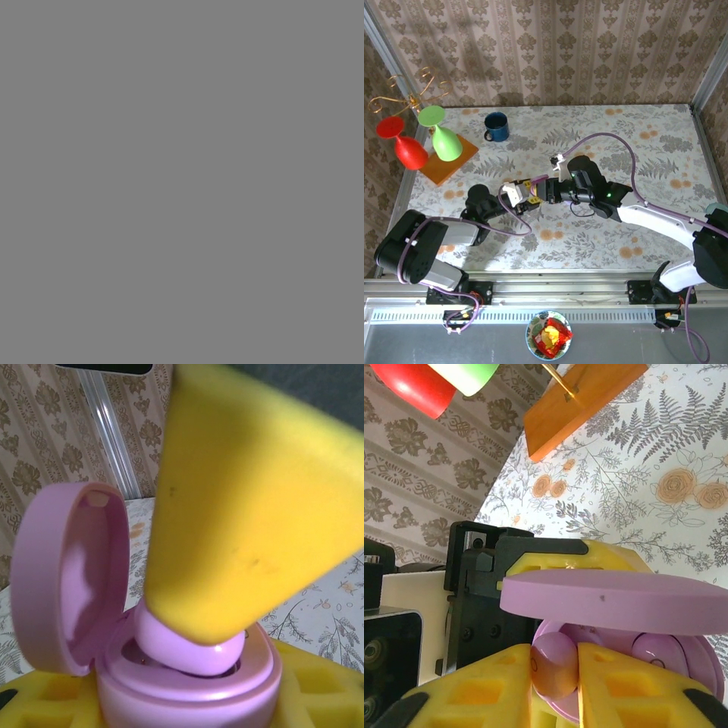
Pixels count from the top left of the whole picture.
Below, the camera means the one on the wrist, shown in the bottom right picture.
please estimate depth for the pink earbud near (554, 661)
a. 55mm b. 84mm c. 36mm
b
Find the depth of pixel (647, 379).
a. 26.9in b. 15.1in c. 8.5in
b
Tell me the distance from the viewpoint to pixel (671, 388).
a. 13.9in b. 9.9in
a
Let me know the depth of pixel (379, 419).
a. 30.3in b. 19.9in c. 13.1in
b
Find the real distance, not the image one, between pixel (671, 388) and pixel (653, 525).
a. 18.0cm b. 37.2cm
a
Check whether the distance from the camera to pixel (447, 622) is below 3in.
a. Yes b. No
b
